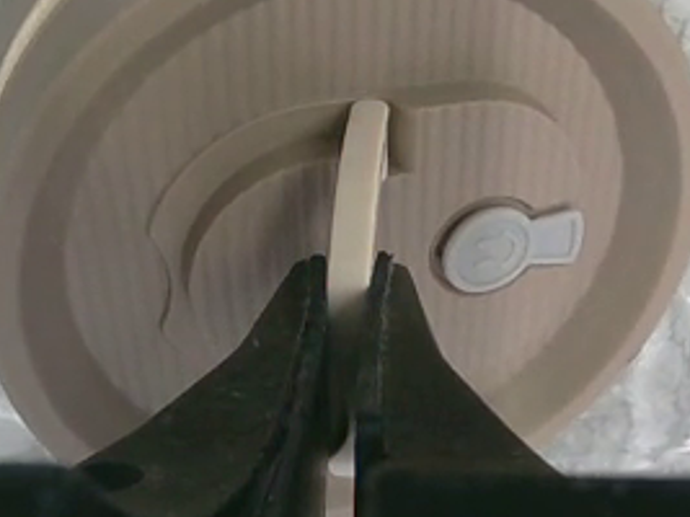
> Can you tell how far the point at <476, 208> is from the camera? Report lengths in mm. No need to be exact.
approx. 157 millimeters
> Compute the depth of the point at <600, 246> in camera coordinates. Report lengths in mm. No need to be exact.
approx. 169 millimeters
> Give me the difference in range between the point at <502, 208> and the point at <171, 476>, the first being farther. Report lengths in mm. No need to be exact.
approx. 80 millimeters
> quick check: the point at <192, 16> or the point at <595, 257> closer to cam?
the point at <192, 16>
> Taking depth into account, what's the distance between the point at <595, 257> and the point at <192, 16>? Report lengths in mm. No need to be exact.
approx. 79 millimeters
> At what distance from the camera does the point at <631, 102> appear? Report lengths in mm. No need to be exact.
approx. 154 millimeters
